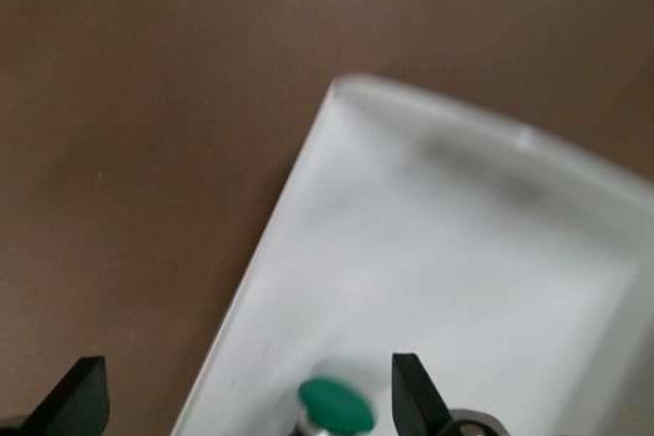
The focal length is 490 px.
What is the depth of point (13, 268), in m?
0.316
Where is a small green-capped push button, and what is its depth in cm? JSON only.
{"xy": [335, 406], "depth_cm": 23.9}
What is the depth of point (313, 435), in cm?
23.1
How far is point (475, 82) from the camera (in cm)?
32.0
